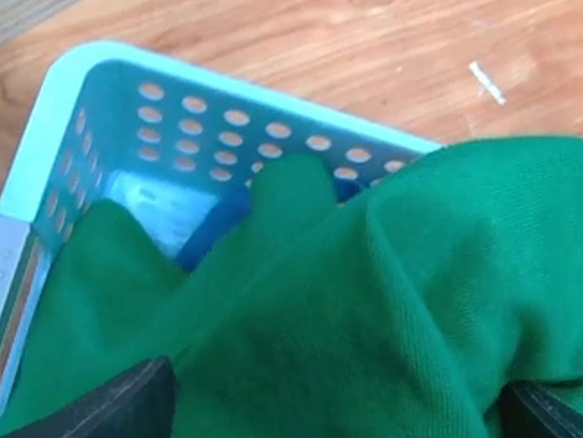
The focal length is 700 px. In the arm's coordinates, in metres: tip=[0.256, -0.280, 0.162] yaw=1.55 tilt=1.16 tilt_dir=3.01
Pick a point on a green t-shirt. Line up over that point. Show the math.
Green t-shirt: at (470, 259)
Where the gripper would land: (333, 388)
Gap right in the picture ≈ 0.013 m
Gap up in the picture ≈ 0.017 m
Picture right, in the arm's axes = (cos(yaw), sin(yaw)) = (cos(1.55), sin(1.55)) = (0.021, 1.000)
Picture up, in the arm's axes = (-sin(yaw), cos(yaw)) = (-1.000, 0.021)
Move = gap right × picture right + gap up × picture up = 0.013 × (0.021, 1.000) + 0.017 × (-1.000, 0.021) = (-0.017, 0.013) m
Goal = tip + move = (0.256, -0.280) + (-0.017, 0.013) = (0.239, -0.267) m
Distance to move = √((-0.017)² + 0.013²) = 0.021 m
Already lined up (within 0.02 m)? 0.021 ≥ 0.02, so no
